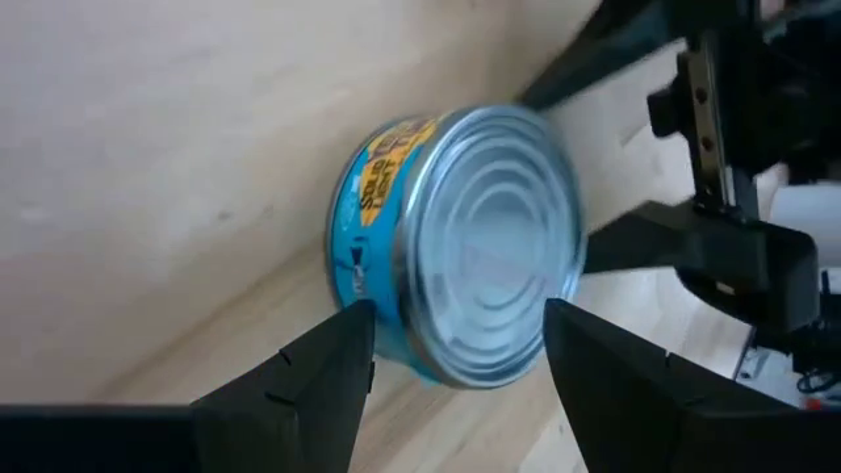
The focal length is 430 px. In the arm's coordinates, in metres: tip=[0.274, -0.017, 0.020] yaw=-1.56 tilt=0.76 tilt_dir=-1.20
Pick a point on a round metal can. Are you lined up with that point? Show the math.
Round metal can: pixel (456, 235)
Spot straight below the gripper: (456, 313)
Offset right in the image ~ 0.001 m
Offset up in the image ~ 0.020 m
Image right, in the arm's axes = (cos(yaw), sin(yaw)) = (cos(-1.56), sin(-1.56)) = (0.011, -1.000)
Image up, in the arm's axes = (-sin(yaw), cos(yaw)) = (1.000, 0.011)
Move = offset right * image right + offset up * image up = 0.001 * (0.011, -1.000) + 0.020 * (1.000, 0.011) = (0.020, -0.001) m
Target = tip + move = (0.274, -0.017) + (0.020, -0.001) = (0.294, -0.018) m
Distance to move = sqrt(0.020**2 + (-0.001)**2) = 0.02002 m
Lined up (within 0.02 m)? 0.02002 >= 0.02, so no
